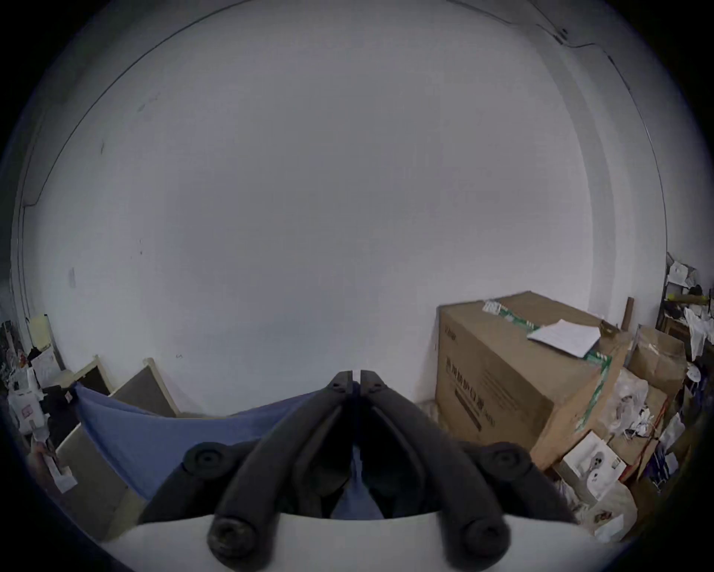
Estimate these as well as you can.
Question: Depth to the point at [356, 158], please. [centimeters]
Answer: 67 cm

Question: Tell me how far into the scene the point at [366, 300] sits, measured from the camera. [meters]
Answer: 0.80 m

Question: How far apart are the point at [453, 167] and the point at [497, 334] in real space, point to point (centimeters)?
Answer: 64 cm

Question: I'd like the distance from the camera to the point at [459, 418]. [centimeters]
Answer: 64 cm

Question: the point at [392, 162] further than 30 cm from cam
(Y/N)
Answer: Y

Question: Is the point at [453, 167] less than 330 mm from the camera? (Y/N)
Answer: N

